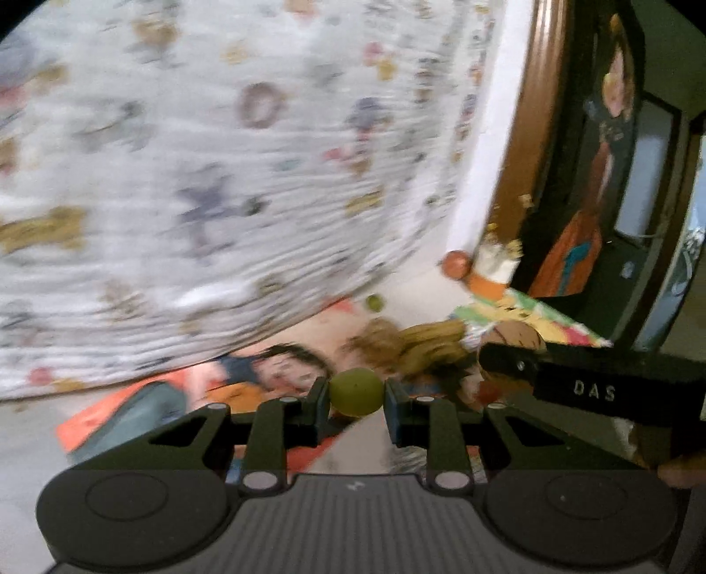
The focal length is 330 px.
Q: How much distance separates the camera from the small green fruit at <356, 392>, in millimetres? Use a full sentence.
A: Relative to the camera, the small green fruit at <356, 392> sits at a depth of 139 mm.
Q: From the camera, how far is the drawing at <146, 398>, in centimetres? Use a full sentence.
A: The drawing at <146, 398> sits 22.6 cm from the camera.
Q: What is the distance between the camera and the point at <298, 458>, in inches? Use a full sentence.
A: From the lens, the point at <298, 458> is about 9.1 in away.
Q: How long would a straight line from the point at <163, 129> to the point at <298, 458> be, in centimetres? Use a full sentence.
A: The point at <298, 458> lies at a distance from the point at <163, 129> of about 24.9 cm.
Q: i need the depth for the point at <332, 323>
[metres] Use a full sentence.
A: The range from the camera to the point at <332, 323> is 0.411 m.
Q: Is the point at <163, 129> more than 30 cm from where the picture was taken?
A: No.
